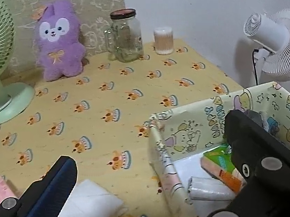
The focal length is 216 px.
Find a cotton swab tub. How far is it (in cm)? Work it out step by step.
Position in the image: (163, 41)
Edges: (163, 27), (164, 55)
Apparent size = sqrt((164 - 163)**2 + (55 - 27)**2) = 28 px
True size ~ 8.2 cm
Distance from the camera = focal length * true size / apparent size = 216 * 8.2 / 28 = 63.3 cm
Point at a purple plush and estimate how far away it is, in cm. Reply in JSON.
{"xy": [59, 39], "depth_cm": 50.7}
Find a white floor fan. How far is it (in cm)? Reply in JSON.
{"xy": [285, 45], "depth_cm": 67.0}
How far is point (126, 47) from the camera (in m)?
0.578
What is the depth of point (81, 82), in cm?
52.4
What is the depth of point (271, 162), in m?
0.062
